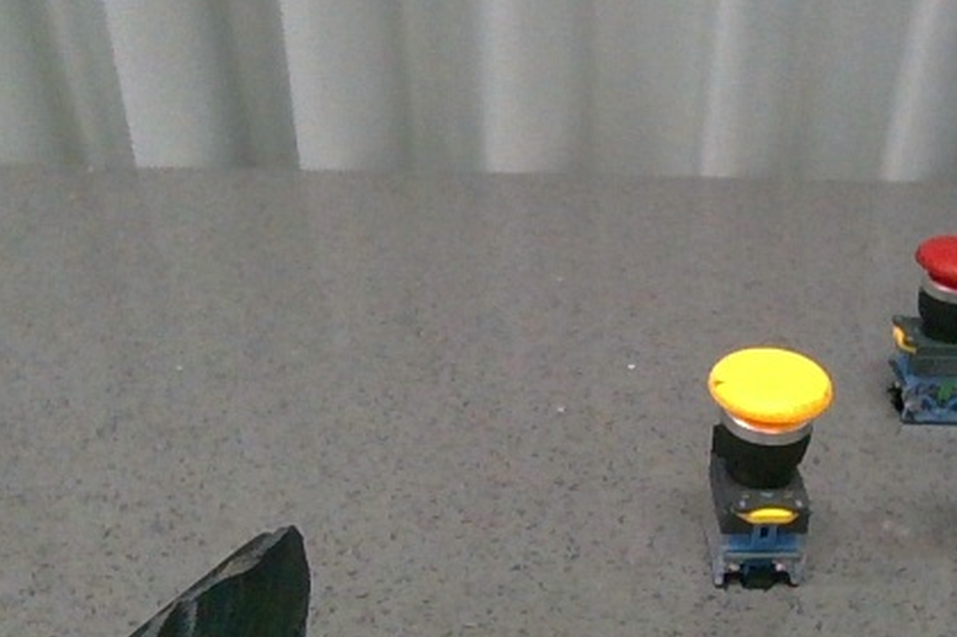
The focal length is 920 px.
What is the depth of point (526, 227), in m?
0.608
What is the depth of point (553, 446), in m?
0.382
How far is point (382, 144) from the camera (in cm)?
71.0
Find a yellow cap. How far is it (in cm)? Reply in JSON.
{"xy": [775, 389], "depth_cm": 28.2}
